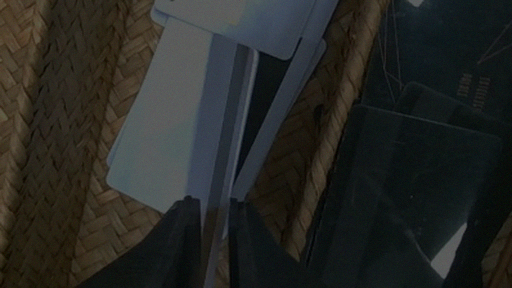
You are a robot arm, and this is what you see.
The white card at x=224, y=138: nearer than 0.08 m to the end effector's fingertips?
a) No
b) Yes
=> b
